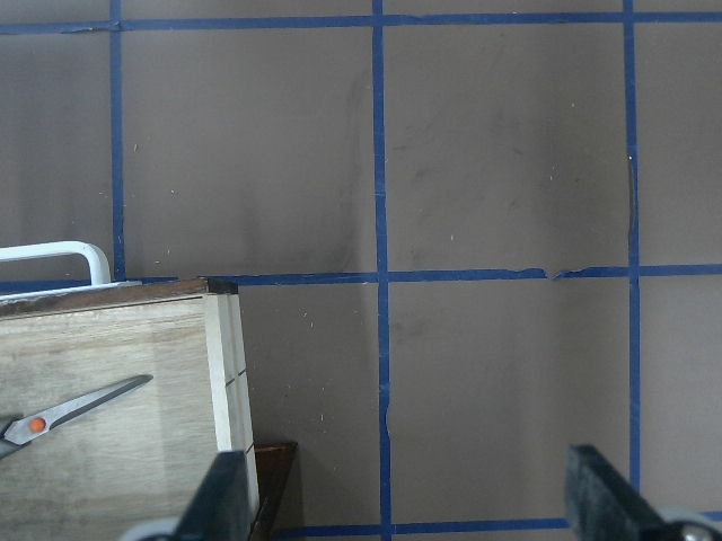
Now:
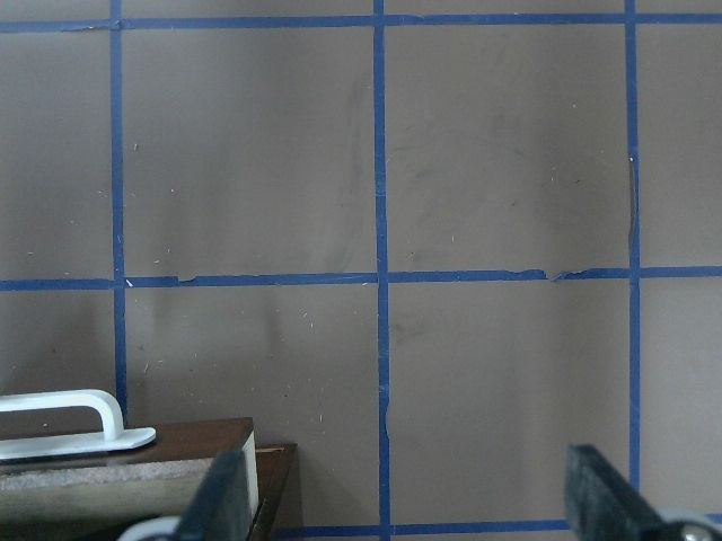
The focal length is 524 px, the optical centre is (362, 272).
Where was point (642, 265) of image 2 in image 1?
[641, 263]
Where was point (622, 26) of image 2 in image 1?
[620, 25]
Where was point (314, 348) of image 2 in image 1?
[314, 348]
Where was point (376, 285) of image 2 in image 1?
[376, 285]
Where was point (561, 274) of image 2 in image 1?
[560, 273]
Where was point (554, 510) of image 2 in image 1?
[554, 509]
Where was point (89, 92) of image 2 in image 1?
[89, 94]
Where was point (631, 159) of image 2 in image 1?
[630, 158]
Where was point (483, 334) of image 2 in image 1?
[483, 333]
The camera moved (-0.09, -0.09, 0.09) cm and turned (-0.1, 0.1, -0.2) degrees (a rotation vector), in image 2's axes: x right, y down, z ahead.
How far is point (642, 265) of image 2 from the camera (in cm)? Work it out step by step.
Same point in image 1: (641, 263)
Lens distortion: small
With the camera's turn undone = (641, 263) rotated by (0.1, -0.1, 0.2) degrees = (640, 263)
Parallax in x = 640 - 642 = -2 px, too small to triangulate
Estimated depth ~ 49.4 cm
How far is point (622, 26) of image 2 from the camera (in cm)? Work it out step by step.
Same point in image 1: (620, 25)
Lens distortion: small
With the camera's turn undone = (620, 25) rotated by (0.1, -0.1, 0.2) degrees = (620, 25)
Parallax in x = 620 - 622 = -2 px, too small to triangulate
Estimated depth ~ 48.9 cm
